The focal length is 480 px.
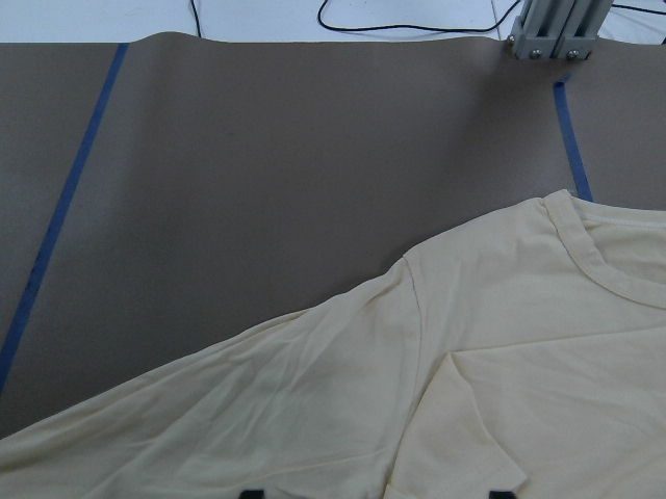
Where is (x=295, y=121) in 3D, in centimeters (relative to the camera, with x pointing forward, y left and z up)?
(40.7, 3.3, 10.7)

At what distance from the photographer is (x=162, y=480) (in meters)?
0.271

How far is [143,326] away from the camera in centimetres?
31.8

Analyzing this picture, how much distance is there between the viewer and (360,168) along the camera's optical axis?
380 mm

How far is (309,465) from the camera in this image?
0.274 m

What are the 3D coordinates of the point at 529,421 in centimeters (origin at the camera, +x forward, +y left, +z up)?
(28.2, -11.4, -10.2)

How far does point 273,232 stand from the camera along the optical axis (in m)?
0.353

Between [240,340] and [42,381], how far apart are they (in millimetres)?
126

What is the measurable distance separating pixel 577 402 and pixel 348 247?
17.4cm

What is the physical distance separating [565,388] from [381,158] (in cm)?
20.9

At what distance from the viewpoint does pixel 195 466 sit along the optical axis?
10.82 inches

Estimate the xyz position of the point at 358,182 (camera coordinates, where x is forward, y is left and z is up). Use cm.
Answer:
(37.3, -1.9, 5.1)

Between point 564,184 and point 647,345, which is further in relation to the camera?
point 564,184

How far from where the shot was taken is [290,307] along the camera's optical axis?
324 millimetres

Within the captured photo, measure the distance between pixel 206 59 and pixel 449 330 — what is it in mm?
328

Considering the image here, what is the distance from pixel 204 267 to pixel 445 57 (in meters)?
0.289

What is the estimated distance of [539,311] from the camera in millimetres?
316

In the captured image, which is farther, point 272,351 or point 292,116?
point 292,116

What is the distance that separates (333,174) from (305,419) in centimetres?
18.5

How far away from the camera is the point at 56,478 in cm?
27.1

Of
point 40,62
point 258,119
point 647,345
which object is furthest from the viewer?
point 40,62

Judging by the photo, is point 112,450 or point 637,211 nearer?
point 112,450

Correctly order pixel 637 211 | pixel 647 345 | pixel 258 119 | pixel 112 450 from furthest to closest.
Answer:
pixel 258 119, pixel 637 211, pixel 647 345, pixel 112 450
